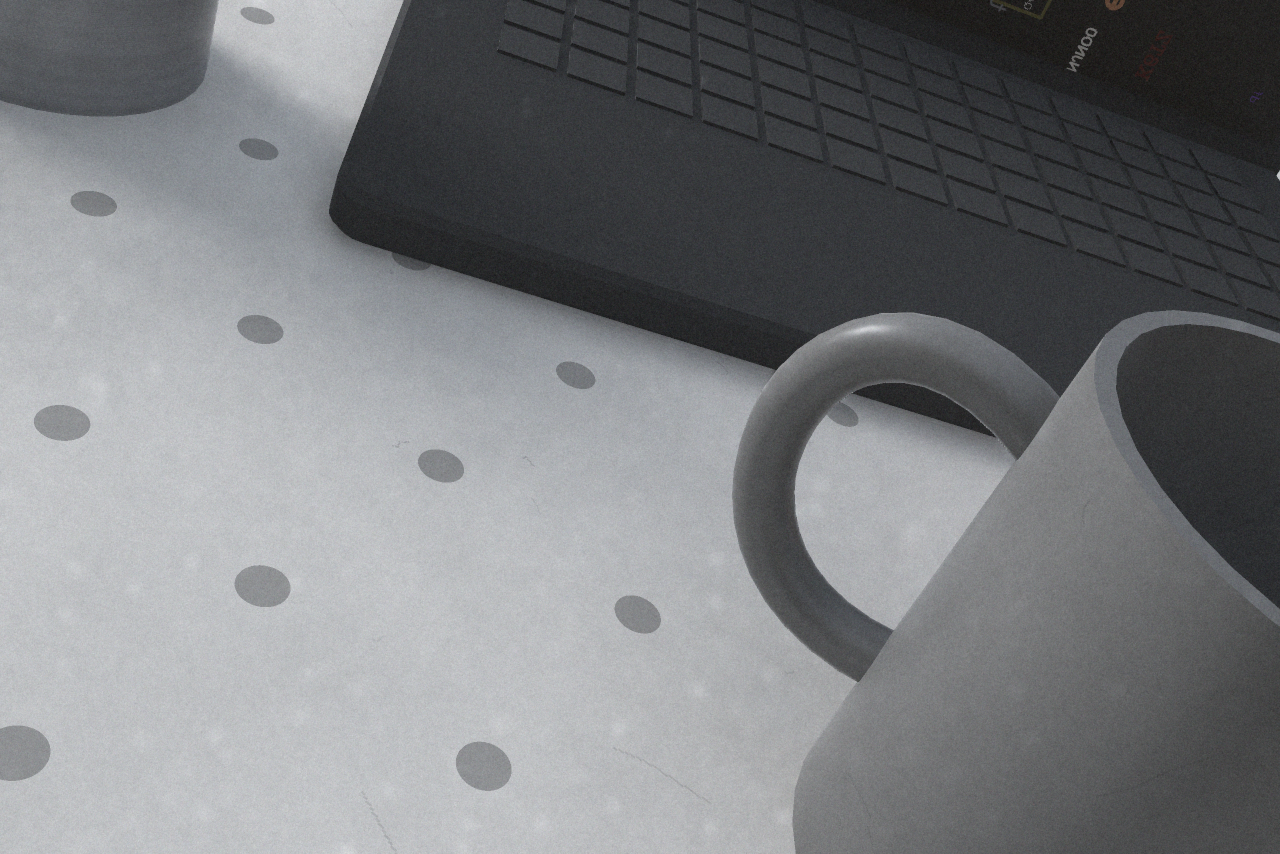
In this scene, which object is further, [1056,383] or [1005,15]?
[1005,15]

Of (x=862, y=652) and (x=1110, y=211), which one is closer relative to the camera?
(x=862, y=652)

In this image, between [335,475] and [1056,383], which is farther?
[1056,383]

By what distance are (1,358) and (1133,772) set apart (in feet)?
0.609

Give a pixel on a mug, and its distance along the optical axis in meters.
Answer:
[1049, 600], 0.163 meters

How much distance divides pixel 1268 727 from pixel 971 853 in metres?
0.045

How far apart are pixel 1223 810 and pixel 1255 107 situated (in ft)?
1.332

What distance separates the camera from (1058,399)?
184 mm

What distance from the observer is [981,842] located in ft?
0.570

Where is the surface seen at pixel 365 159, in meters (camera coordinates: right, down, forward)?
(-0.059, -0.057, 0.291)

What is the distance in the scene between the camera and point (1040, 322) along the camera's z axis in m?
0.346

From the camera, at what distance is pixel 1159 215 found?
1.404ft

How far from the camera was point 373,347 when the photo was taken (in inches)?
10.41

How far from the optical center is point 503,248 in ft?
0.943

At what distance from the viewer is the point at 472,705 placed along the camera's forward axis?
0.209 meters

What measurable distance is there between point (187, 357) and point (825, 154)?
19.7 cm

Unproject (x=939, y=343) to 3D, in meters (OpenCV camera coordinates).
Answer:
(0.041, -0.011, 0.186)

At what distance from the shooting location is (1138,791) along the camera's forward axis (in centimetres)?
15.6
